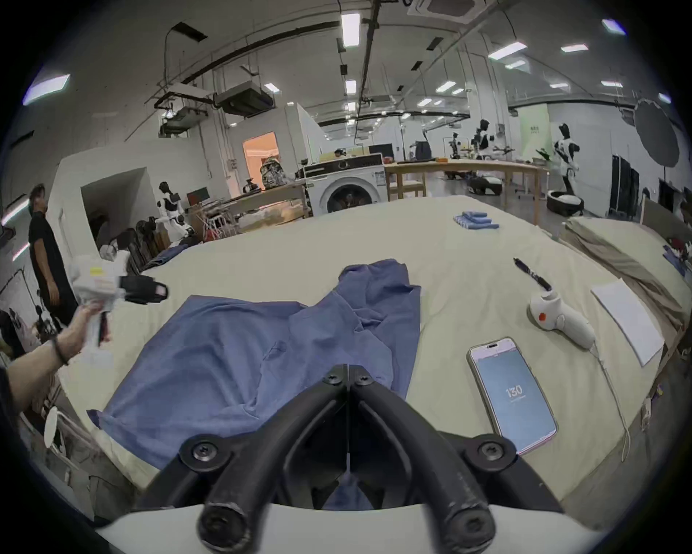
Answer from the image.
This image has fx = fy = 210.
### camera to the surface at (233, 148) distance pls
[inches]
~205.3 inches

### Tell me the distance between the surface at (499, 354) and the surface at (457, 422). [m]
~0.107 metres

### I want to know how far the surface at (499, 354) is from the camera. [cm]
~21.0 centimetres

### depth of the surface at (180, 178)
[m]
~4.014 metres

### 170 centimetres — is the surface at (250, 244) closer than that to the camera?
Yes

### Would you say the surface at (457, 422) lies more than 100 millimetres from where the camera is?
Yes

